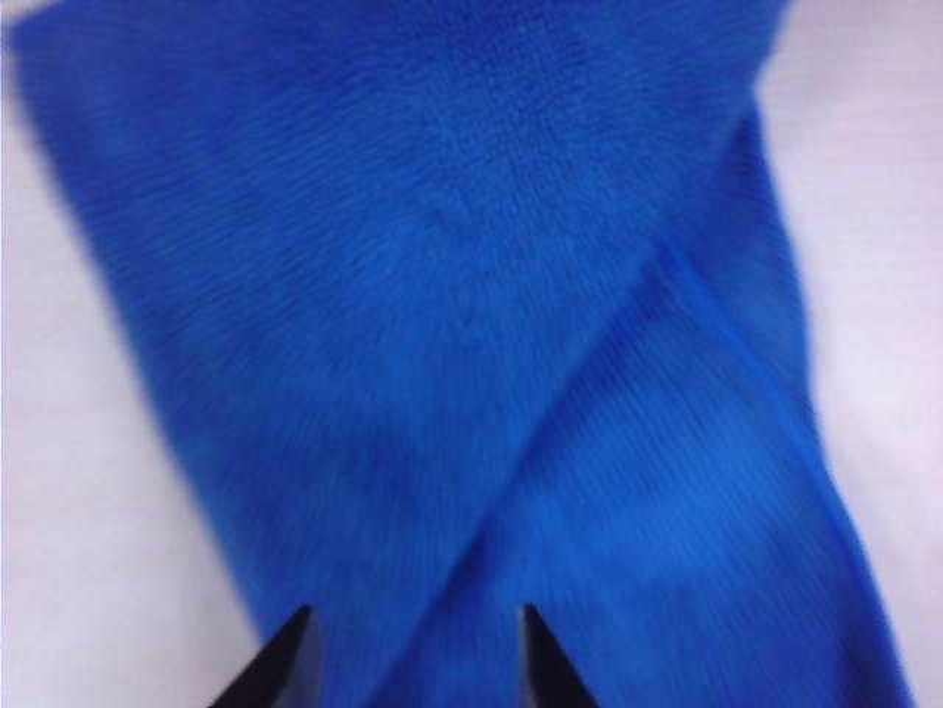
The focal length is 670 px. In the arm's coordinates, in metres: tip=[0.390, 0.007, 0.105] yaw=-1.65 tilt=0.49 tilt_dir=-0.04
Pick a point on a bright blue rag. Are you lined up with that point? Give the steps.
Bright blue rag: pixel (447, 266)
Going straight down, the gripper lands at: (447, 506)
Error right in the image ≈ -0.001 m
Error up in the image ≈ 0.052 m
Image right, in the arm's axes = (cos(yaw), sin(yaw)) = (cos(-1.65), sin(-1.65)) = (-0.079, -0.997)
Image up, in the arm's axes = (-sin(yaw), cos(yaw)) = (0.997, -0.079)
Move = error right × image right + error up × image up = -0.001 × (-0.079, -0.997) + 0.052 × (0.997, -0.079) = (0.052, -0.003) m
New position = tip + move = (0.390, 0.007) + (0.052, -0.003) = (0.442, 0.004) m
Length of the move = √(0.052² + (-0.003)²) = 0.052 m
Lined up (within 0.02 m)? 0.052 ≥ 0.02, so no
